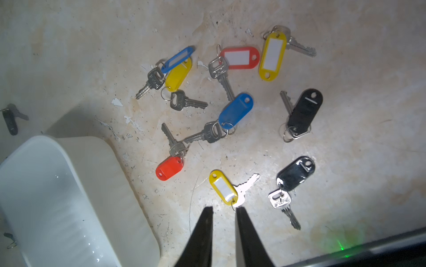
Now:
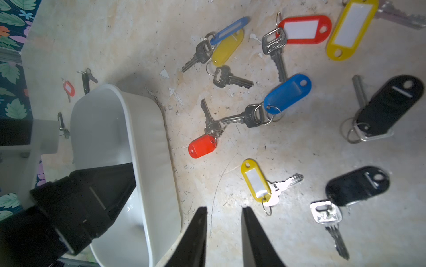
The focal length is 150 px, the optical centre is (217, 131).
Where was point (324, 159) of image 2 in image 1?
[271, 157]
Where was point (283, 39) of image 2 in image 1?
[225, 66]
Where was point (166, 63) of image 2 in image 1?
[118, 91]
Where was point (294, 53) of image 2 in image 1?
[236, 77]
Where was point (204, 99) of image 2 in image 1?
[164, 123]
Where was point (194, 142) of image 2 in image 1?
[161, 165]
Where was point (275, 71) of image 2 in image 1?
[223, 92]
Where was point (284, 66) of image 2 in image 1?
[230, 87]
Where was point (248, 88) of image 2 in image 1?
[203, 108]
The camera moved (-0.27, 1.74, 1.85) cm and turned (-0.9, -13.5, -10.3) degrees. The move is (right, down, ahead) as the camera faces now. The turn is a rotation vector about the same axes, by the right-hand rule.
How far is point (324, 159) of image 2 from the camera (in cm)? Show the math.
Match in image 1: (271, 157)
Lens distortion: small
Without the rotation = (271, 157) rotated by (0.9, 13.5, 10.3) degrees = (309, 171)
Disparity in x = 309 - 324 = -15 px
Pixels from centre = 309 - 217 = 92 px
Depth = (focal length * move right - pixels from centre * move ahead) / disparity = (150 * (-0.27) - 92 * 1.85) / (-15) = (-40.5 - 170.2) / (-15) = -210.7 / (-15) = 14.0 cm
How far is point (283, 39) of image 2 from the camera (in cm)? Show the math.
Match in image 1: (225, 66)
Lens distortion: small, but non-square pixels can throw off triangulation
Depth by eye: about 15.0 cm
